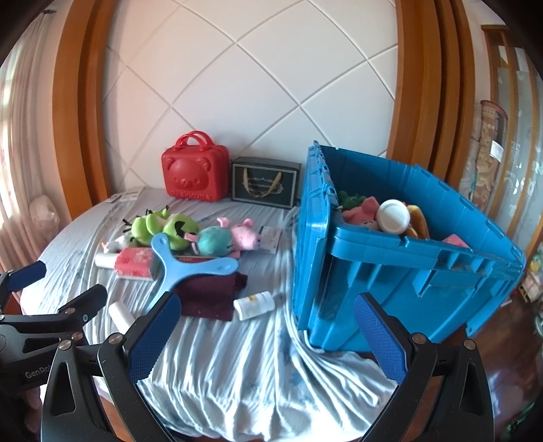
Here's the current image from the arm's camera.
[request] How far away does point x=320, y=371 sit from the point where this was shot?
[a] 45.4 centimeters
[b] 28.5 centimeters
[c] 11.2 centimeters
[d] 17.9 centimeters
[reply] [b]
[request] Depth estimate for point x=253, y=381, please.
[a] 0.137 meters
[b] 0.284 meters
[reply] [b]
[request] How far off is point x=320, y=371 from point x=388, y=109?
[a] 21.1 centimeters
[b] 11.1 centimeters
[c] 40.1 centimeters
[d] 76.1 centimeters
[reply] [d]
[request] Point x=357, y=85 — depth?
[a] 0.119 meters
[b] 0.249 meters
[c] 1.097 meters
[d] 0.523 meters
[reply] [d]
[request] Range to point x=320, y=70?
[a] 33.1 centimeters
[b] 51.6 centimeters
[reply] [b]
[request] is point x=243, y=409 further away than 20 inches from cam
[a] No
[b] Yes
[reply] [a]
